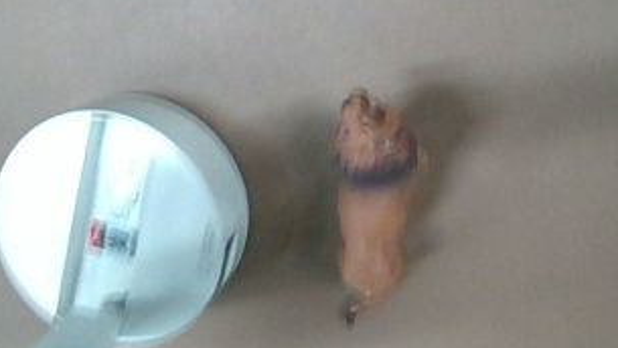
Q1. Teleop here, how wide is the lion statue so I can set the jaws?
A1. about 3.1 cm

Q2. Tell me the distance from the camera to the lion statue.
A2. about 30.7 cm

